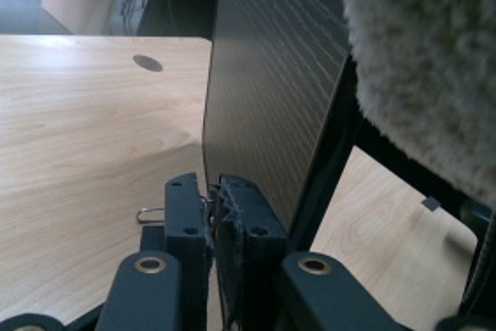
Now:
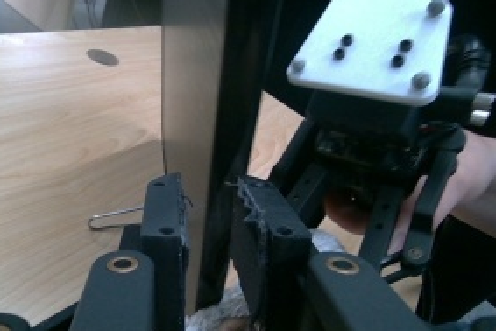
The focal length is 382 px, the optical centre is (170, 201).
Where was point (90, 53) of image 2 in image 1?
[136, 58]
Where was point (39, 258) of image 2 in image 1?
[90, 243]
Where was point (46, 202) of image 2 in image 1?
[96, 192]
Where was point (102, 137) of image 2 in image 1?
[148, 137]
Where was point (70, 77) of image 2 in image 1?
[118, 79]
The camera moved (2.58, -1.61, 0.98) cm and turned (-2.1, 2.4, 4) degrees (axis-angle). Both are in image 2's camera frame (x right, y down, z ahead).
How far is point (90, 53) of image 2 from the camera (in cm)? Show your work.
In image 1: (136, 58)
Lens distortion: small
With the camera's turn undone = (136, 58) rotated by (2.1, -2.4, -4) degrees = (109, 44)
Shift in x = 109 − 90 = 19 px
Pixels from centre = 109 − 170 = -61 px
Depth = (focal length × move right − pixels from centre × move ahead) / shift = (382 × 2.58 − (-61) × 0.98) / 19 = (985.56 − (-59.78)) / 19 = 1045.34 / 19 = 55.0 cm
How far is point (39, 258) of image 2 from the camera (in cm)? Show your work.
In image 1: (90, 243)
Lens distortion: small
With the camera's turn undone = (90, 243) rotated by (2.1, -2.4, -4) degrees = (76, 235)
Shift in x = 76 − 39 = 37 px
Pixels from centre = 76 − 170 = -94 px
Depth = (focal length × move right − pixels from centre × move ahead) / shift = (382 × 2.58 − (-94) × 0.98) / 37 = (985.56 − (-92.12)) / 37 = 1077.68 / 37 = 29.1 cm
